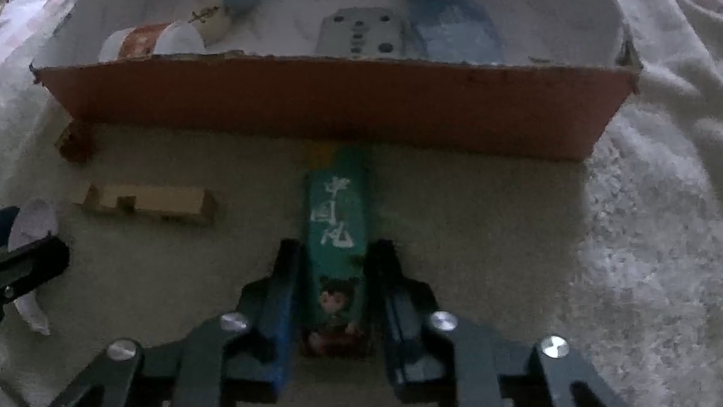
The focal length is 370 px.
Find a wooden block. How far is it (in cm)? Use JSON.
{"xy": [149, 206], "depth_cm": 13.5}
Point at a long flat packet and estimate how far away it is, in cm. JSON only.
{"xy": [337, 227], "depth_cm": 12.1}
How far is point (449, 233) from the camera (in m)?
0.125
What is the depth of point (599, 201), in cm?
12.0
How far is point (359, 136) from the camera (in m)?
0.143
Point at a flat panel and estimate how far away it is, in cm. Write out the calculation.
Pixel: (361, 34)
Edge pixels: (319, 32), (404, 32)
Size in the image = 404 - 319 = 85 px
Physical size ~ 4.3 cm
Depth = focal length * physical size / size in the image = 370 * 4.3 / 85 = 18.7 cm
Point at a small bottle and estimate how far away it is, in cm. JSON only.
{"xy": [149, 41], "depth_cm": 14.2}
